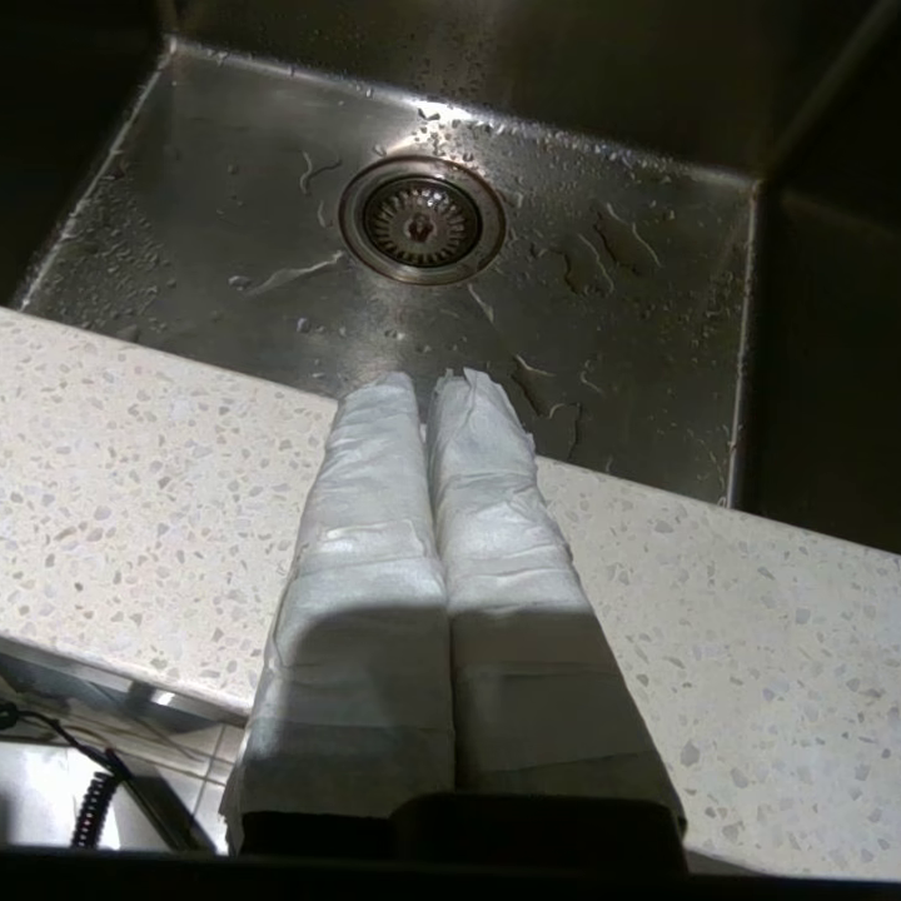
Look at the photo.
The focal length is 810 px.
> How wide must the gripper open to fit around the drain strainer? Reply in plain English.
About 4.6 inches.
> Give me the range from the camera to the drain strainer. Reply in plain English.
About 23.1 inches from the camera.
